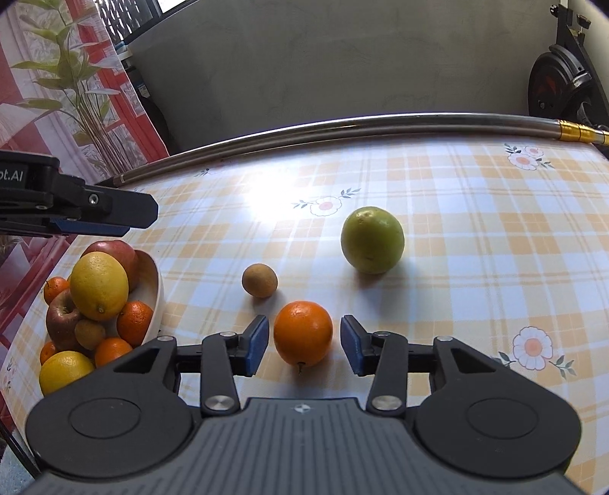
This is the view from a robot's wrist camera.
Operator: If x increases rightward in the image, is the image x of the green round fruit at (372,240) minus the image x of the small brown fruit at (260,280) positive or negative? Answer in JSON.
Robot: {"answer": "positive"}
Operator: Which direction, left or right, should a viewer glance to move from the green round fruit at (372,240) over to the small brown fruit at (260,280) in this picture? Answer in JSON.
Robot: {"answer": "left"}
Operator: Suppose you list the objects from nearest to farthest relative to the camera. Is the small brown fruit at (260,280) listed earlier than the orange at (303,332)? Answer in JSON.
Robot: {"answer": "no"}
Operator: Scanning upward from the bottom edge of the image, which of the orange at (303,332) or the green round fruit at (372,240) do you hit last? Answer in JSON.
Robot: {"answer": "the green round fruit"}
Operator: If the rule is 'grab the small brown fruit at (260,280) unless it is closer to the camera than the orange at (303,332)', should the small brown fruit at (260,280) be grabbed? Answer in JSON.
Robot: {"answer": "yes"}
